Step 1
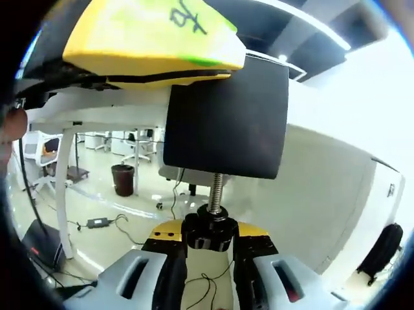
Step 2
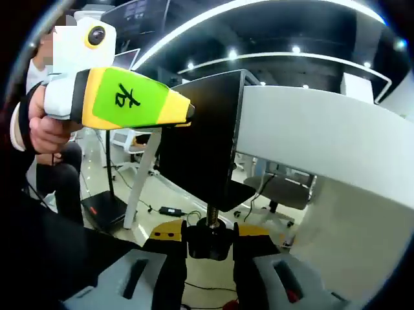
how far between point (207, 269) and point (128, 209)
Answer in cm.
~59.8 cm

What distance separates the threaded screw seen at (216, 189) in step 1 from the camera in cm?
~8.6 cm

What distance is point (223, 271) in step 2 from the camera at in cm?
~56.8 cm

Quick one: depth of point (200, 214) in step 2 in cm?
~112.1 cm

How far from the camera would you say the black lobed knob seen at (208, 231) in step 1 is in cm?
~8.3 cm

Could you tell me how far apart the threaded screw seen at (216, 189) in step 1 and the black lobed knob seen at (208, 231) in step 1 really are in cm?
~3.0 cm

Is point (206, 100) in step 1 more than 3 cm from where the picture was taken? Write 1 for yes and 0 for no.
1

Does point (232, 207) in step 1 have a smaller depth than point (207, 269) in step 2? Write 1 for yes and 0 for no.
0

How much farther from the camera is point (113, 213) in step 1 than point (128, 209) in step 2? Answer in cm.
14.4 cm

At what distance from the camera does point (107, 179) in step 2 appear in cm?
~126.7 cm

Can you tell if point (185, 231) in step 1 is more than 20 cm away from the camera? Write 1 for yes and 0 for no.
0

